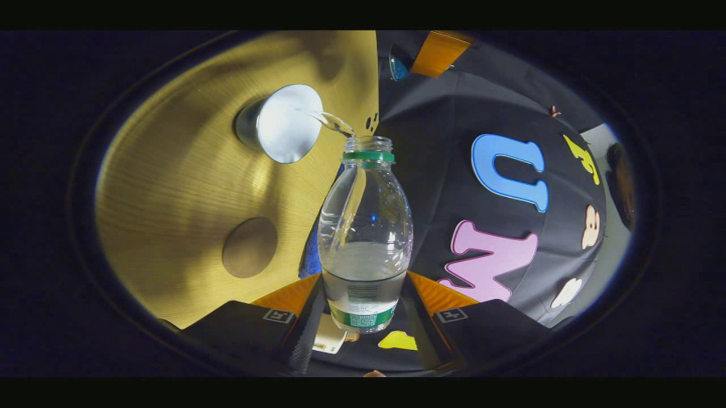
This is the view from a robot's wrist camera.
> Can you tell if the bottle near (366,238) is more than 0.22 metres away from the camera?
No.
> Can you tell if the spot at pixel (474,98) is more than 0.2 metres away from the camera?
Yes.
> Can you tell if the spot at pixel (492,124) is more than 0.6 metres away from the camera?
No.
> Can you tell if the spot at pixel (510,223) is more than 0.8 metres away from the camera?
No.
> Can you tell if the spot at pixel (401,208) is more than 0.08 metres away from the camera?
Yes.
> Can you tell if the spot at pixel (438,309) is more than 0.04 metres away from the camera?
Yes.
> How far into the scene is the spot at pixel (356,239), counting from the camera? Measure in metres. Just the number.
0.100
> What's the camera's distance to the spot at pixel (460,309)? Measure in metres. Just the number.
0.072
